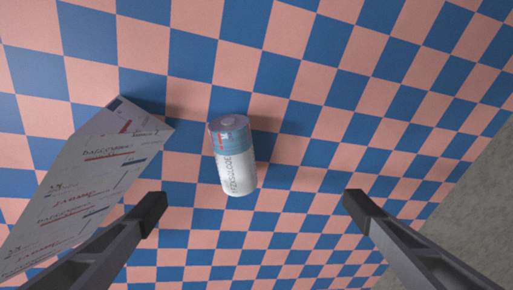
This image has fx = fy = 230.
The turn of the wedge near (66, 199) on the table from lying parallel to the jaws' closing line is 47°.
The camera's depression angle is 59°.
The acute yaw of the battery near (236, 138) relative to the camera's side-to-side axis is 84°.
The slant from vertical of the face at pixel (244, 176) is 74°.
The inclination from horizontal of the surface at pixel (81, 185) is 55°.
